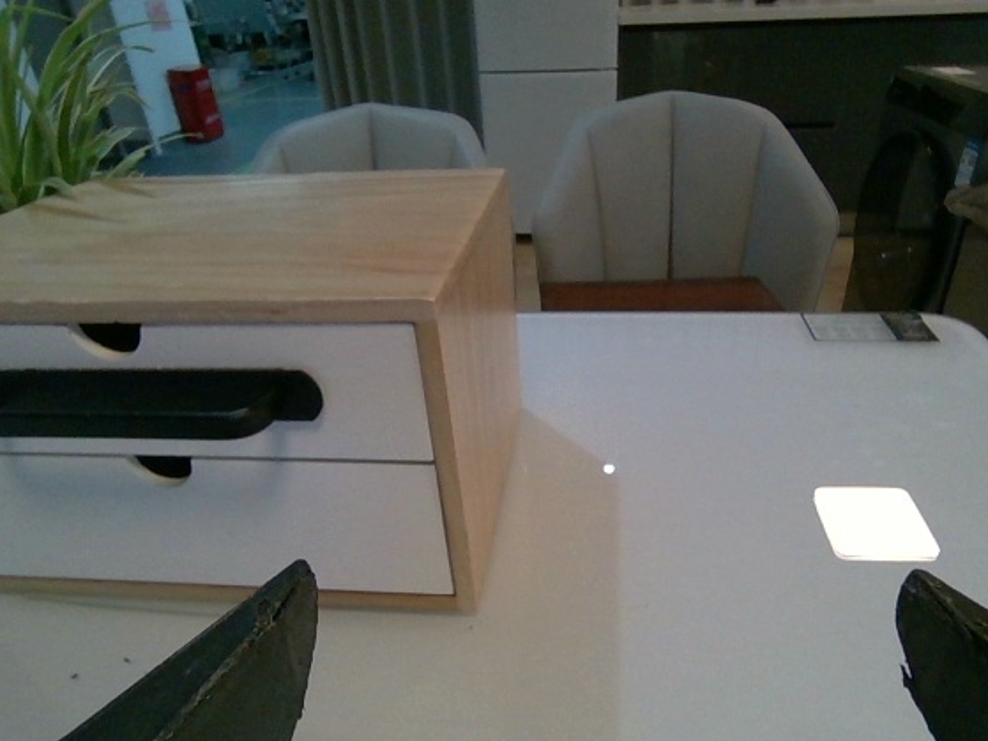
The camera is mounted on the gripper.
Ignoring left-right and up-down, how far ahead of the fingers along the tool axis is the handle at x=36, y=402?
Approximately 236 mm
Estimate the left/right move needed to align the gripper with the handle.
268 mm to the left
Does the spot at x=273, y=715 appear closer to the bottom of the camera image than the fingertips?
Yes
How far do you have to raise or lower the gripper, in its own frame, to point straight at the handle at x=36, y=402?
94 mm down
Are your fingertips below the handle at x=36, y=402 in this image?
Yes
